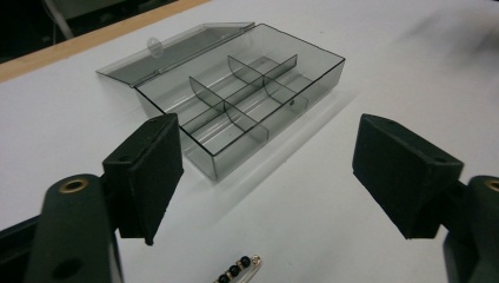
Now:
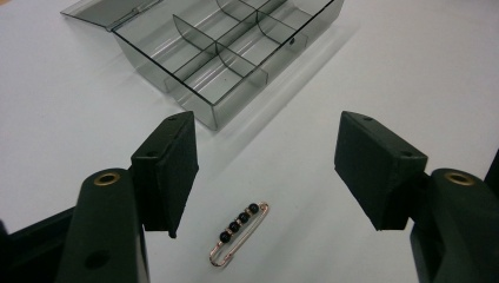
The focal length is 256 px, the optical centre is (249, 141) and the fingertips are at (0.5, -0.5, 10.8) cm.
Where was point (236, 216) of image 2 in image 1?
[226, 268]
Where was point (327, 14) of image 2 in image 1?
[327, 81]
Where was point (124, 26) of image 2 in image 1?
[145, 84]
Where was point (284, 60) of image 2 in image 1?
[285, 119]
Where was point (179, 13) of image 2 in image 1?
[195, 75]
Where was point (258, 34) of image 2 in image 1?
[264, 96]
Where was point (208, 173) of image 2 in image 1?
[204, 222]
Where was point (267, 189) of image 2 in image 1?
[261, 242]
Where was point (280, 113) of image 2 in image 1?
[280, 168]
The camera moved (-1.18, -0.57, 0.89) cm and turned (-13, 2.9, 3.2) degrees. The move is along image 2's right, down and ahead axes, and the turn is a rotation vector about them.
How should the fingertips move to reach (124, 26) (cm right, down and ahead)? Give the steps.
In image 1: (145, 84)
Lens distortion: small
Without the rotation = (145, 84) rotated by (13, -2.9, -3.2) degrees = (115, 24)
Shift in x = 115 - 124 = -9 px, too small to triangulate
Depth ≈ 22.0 cm
Right of the camera ≈ -10.9 cm
Down from the camera ≈ -10.0 cm
From the fingertips = (right, down, depth) - fingertips = (-10.9, -10.0, 22.0) - (0.5, -0.5, 10.8) = (-11.4, -9.5, 11.2) cm
Would the fingertips close on that exact spot? no
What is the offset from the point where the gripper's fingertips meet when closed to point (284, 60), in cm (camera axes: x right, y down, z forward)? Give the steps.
In image 1: (285, 119)
Lens distortion: small
Without the rotation = (285, 119) rotated by (13, -2.9, -3.2) degrees = (270, 57)
Shift in x = 270 - 284 = -14 px
Pixels from centre = 270 - 249 = 21 px
Depth = (focal length × move right - pixels from centre × move ahead) / shift = (256 × (-1.18) - 21 × 0.89) / (-14) = (-302.08 - 18.69) / (-14) = -320.77 / (-14) = 22.9 cm
Right of the camera = (x - centre x) × depth / focal length = (284 - 249) × 22.9 / 256 = 3.1 cm
Down from the camera = (y - centre y) × depth / focal length = (60 - 141) × 22.9 / 256 = -7.2 cm
From the fingertips = (right, down, depth) - fingertips = (3.1, -7.2, 22.9) - (0.5, -0.5, 10.8) = (2.6, -6.7, 12.1) cm
Would the fingertips close on that exact spot? no
